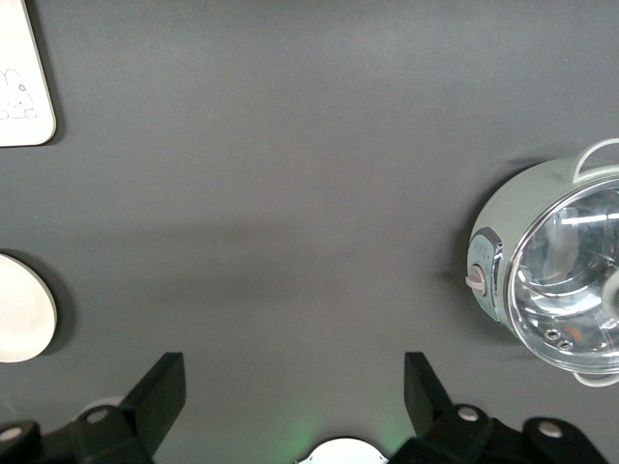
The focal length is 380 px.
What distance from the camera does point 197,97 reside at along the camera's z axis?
0.501 metres

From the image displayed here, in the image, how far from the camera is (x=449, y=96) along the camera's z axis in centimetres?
48.8

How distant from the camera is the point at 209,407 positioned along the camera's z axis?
0.665 meters

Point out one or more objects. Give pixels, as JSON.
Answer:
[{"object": "glass lid", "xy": [561, 280]}]

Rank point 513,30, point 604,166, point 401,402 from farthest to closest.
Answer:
point 401,402
point 513,30
point 604,166

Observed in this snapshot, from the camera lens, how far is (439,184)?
52.5 centimetres

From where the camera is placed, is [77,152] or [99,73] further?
[77,152]

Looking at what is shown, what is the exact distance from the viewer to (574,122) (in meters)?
0.491

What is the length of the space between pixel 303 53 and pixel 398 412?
23.42 inches

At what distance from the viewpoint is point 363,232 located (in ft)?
1.810

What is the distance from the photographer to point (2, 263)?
575mm

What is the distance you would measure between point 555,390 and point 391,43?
24.08 inches

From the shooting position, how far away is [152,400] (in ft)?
0.404

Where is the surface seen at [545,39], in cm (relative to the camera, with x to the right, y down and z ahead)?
(29.2, -24.3, 46.3)

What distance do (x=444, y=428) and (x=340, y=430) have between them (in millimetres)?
645

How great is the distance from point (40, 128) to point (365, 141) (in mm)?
453

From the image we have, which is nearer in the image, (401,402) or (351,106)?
(351,106)

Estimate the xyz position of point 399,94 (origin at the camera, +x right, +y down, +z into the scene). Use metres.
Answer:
(0.115, -0.183, 0.490)
